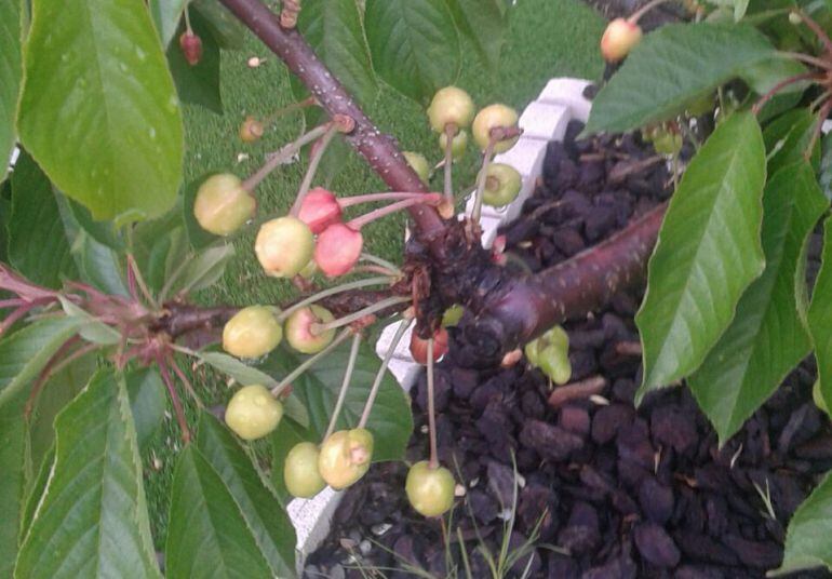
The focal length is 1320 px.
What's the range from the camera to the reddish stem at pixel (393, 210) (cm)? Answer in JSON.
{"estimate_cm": 29.6}
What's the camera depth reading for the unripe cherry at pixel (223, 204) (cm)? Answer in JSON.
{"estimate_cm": 31.7}
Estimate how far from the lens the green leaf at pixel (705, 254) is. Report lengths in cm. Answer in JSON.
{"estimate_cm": 31.7}
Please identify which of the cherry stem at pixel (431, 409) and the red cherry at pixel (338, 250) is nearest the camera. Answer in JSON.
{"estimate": "red cherry"}
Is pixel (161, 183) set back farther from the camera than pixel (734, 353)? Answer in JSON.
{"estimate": false}
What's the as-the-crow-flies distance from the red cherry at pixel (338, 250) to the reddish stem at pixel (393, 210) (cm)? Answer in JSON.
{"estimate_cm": 1.6}
